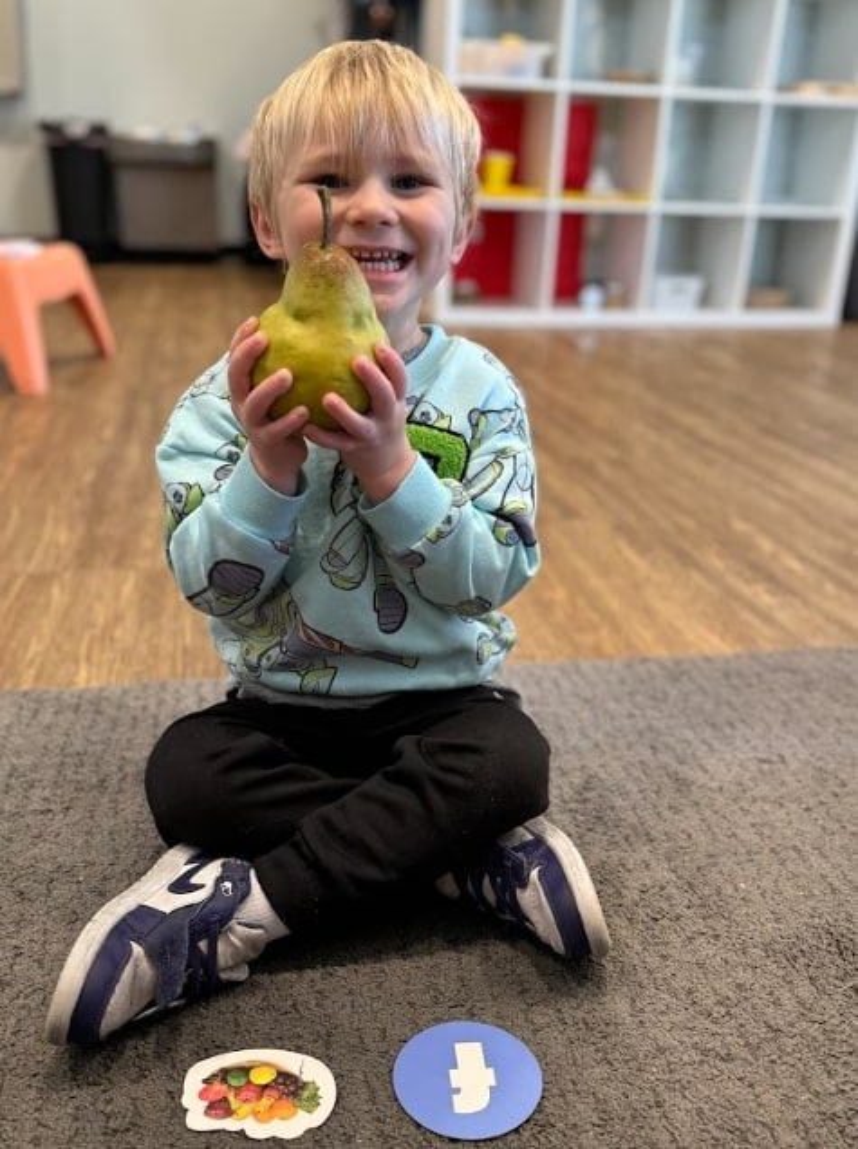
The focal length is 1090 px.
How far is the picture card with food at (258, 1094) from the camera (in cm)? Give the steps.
Edges: (181, 1094), (336, 1094)
Physical span ≈ 8.5 cm
Apparent span = 336 − 181 = 155 px
Depth = focal length × physical span ÷ apparent span = 1090 × 8.5 ÷ 155 = 59.8 cm
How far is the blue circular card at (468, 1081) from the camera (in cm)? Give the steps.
Edges: (391, 1081), (543, 1081)
Physical span ≈ 8.4 cm
Apparent span = 543 − 391 = 152 px
Depth = focal length × physical span ÷ apparent span = 1090 × 8.4 ÷ 152 = 60.2 cm
